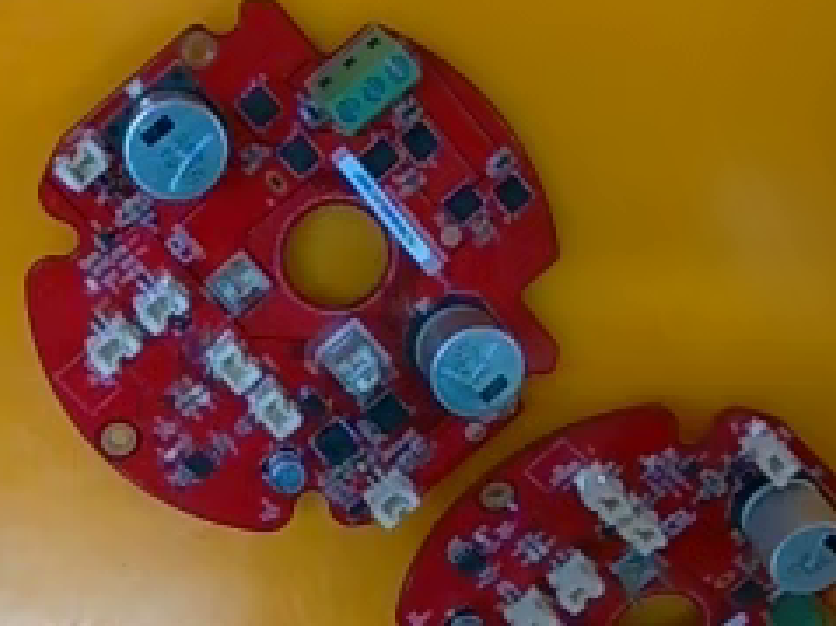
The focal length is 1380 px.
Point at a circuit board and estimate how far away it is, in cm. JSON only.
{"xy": [183, 333], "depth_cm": 23.8}
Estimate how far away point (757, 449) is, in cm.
24.8
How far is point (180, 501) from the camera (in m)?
0.250
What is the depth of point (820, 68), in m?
0.237
